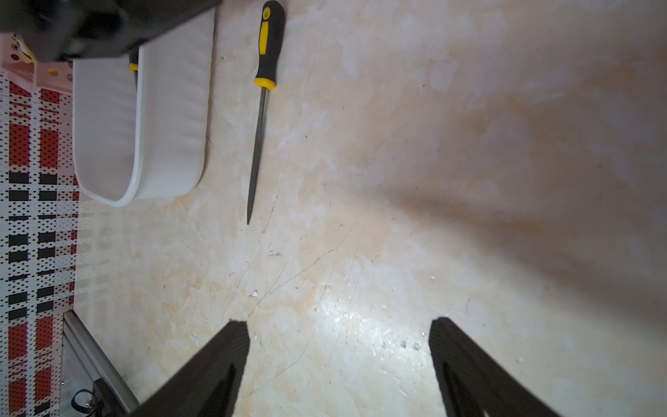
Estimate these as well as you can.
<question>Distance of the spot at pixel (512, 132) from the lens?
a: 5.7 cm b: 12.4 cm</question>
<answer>b</answer>
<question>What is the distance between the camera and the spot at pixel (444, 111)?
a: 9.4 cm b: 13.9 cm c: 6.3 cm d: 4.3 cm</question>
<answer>b</answer>
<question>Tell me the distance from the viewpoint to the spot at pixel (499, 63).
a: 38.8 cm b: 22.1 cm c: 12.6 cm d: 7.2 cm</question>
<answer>c</answer>
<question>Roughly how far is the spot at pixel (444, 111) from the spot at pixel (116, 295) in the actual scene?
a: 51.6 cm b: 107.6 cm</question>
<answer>a</answer>
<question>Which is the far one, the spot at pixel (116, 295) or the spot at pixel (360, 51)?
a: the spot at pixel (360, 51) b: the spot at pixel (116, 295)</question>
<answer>b</answer>
